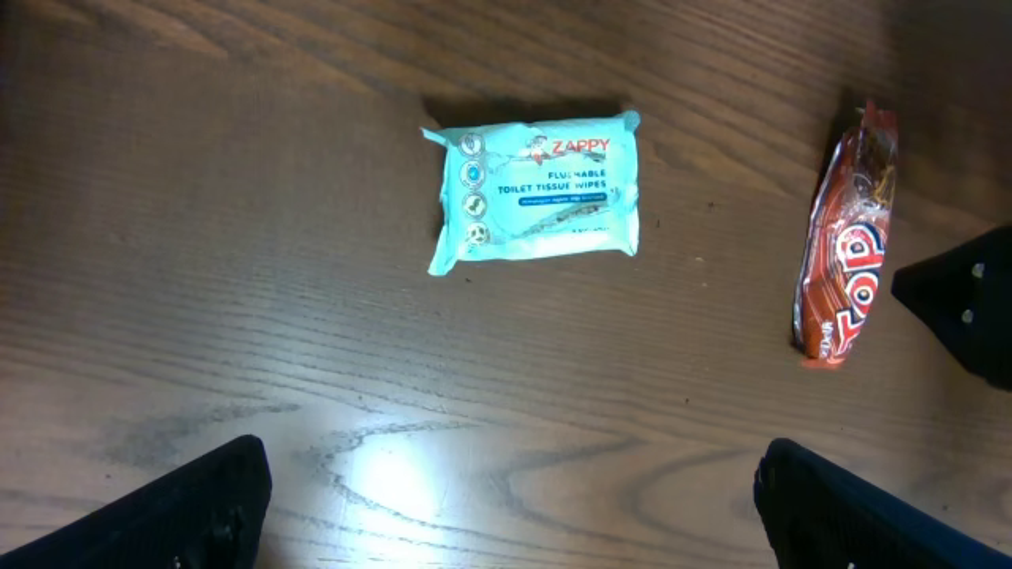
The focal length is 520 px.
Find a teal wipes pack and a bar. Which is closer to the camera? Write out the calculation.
Teal wipes pack: pixel (535, 187), depth ≈ 27.4 cm
Bar: pixel (849, 237), depth ≈ 33.5 cm
Depths: 27.4 < 33.5
Answer: teal wipes pack
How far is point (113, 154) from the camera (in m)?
0.257
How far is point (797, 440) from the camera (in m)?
0.377
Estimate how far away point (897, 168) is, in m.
0.355
